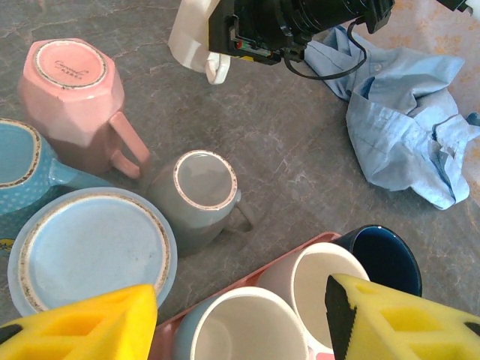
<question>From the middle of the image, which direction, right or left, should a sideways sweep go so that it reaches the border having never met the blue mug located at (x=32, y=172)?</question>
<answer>Right.</answer>
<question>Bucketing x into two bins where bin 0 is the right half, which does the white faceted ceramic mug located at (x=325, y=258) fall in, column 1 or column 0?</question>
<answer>Column 0.</answer>
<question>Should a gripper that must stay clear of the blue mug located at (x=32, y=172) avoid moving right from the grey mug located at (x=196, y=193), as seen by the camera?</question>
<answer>No.</answer>
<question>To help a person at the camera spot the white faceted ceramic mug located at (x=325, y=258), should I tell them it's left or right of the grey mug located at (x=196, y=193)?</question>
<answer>Right.</answer>
